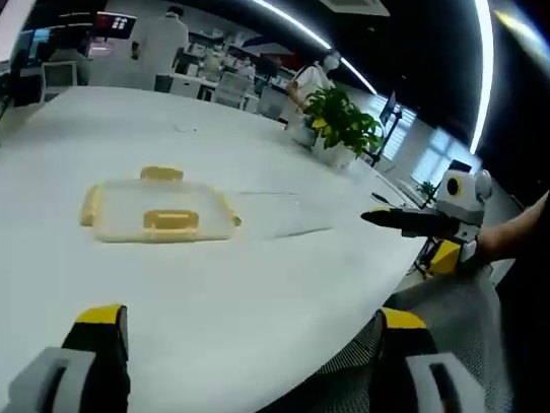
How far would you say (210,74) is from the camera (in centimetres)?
369.7

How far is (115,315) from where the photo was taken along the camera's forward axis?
0.07 meters

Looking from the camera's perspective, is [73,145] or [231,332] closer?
[231,332]

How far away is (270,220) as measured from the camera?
0.34m

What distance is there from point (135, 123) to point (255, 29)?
624.8 cm

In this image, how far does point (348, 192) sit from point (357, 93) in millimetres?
6263

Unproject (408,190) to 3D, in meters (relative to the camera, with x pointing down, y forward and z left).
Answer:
(-0.295, 3.287, -2.393)

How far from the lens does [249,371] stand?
0.14 m

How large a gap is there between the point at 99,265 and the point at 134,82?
1424mm

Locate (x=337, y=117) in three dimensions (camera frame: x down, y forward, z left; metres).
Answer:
(-0.355, 0.783, -0.256)

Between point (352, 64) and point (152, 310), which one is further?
point (352, 64)

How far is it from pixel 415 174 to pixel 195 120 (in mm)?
5697

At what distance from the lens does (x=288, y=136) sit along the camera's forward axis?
1.07 meters

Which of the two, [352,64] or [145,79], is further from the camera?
[352,64]

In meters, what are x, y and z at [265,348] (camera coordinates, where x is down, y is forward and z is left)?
(0.128, 0.163, 0.006)

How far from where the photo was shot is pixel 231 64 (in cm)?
482.6

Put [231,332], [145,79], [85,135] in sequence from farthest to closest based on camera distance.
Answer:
[145,79] → [85,135] → [231,332]

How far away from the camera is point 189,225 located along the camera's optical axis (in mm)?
218

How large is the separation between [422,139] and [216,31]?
6119 millimetres

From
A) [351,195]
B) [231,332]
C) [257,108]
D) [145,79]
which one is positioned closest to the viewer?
[231,332]

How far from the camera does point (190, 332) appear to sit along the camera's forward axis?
0.475ft

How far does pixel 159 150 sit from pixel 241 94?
2924 mm

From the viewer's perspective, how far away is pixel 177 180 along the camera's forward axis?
0.28 m
